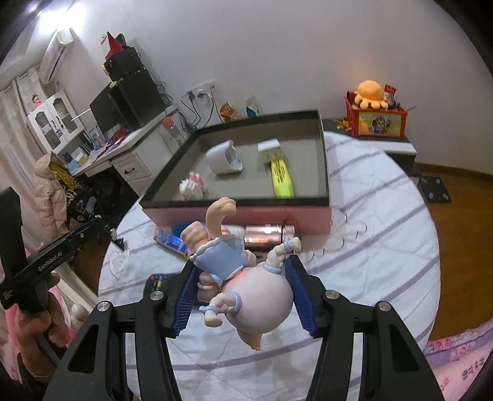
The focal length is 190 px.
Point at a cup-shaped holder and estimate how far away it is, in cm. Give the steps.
Pixel: (223, 157)
Opposite edges: (209, 167), (236, 155)
Size in the image = sqrt((236 - 209)^2 + (167 - 155)^2) = 30 px
Real size: about 5.3 cm
Depth = focal length * real size / size in the image = 190 * 5.3 / 30 = 33.6 cm
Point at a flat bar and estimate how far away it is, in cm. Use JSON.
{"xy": [282, 179], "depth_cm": 26.3}
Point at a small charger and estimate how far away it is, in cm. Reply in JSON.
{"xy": [270, 150], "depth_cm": 29.4}
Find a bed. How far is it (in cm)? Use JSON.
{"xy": [385, 247], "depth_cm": 16.4}
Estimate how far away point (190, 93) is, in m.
1.101
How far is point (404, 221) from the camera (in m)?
0.170
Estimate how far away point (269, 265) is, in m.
0.095
